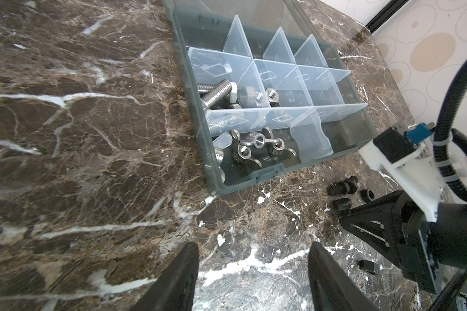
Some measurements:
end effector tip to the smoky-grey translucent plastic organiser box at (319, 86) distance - 28.4cm
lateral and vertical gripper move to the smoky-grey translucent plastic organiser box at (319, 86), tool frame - 11.4cm to the right, 4.3cm up
